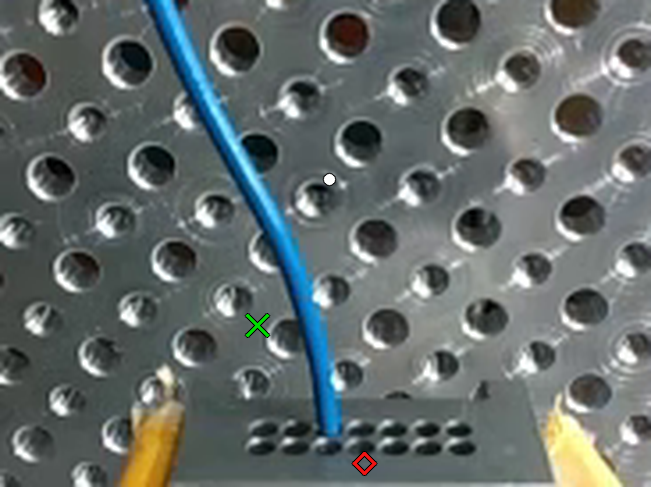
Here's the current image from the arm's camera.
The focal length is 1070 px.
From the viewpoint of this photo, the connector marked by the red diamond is 11 cm away.
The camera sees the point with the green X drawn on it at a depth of 22 cm.
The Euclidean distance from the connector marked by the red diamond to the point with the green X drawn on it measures 11 cm.
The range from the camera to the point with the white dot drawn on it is 21 cm.
